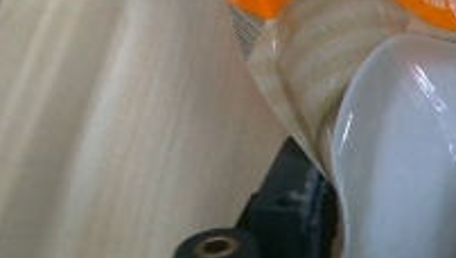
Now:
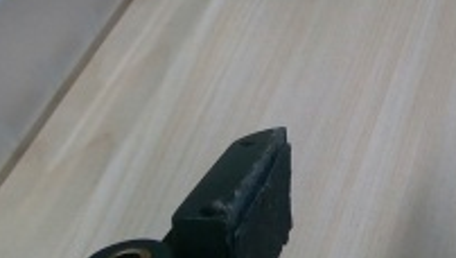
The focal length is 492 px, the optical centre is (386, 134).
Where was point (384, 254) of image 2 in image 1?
out of view
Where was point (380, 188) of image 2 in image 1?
out of view
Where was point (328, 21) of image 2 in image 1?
hidden
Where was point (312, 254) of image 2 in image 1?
out of view
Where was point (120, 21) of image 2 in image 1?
out of view
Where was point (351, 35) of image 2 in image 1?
hidden
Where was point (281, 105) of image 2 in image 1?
out of view
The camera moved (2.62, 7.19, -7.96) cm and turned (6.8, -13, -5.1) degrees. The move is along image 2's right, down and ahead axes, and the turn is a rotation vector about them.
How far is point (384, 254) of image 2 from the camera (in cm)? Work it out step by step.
In image 1: out of view, so can't triangulate
Estimated depth ≈ 15.5 cm
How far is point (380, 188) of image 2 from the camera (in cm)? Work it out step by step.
In image 1: out of view, so can't triangulate
Estimated depth ≈ 16.6 cm
